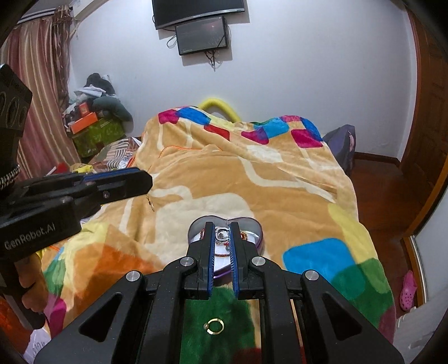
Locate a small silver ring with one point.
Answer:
[223,232]

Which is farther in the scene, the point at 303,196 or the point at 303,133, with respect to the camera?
the point at 303,133

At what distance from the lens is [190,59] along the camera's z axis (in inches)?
44.50

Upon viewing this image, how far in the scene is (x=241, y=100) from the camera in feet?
4.256

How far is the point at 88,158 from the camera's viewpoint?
142.2cm

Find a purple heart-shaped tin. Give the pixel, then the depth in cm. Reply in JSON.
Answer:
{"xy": [256, 228], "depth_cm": 21.9}

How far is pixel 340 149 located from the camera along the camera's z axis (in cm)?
104.5

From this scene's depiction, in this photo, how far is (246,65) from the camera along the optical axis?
109.4cm

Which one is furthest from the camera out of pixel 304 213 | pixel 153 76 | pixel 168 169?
pixel 153 76

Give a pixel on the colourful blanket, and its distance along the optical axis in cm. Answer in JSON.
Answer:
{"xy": [252, 179], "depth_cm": 32.6}

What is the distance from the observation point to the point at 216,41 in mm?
950

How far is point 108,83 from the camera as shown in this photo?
128.8 centimetres

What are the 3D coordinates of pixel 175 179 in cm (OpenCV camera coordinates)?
(-8.8, -1.3, 35.7)

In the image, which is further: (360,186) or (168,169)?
(360,186)

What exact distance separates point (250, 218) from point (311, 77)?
1375mm

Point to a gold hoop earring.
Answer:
(215,326)

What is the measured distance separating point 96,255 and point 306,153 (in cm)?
64.4

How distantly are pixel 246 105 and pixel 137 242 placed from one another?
1.356m

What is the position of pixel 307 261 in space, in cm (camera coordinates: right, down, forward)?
(11.7, 10.0, 18.8)

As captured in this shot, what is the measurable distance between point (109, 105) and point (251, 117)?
52.79 inches

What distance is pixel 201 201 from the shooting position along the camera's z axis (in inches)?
12.30
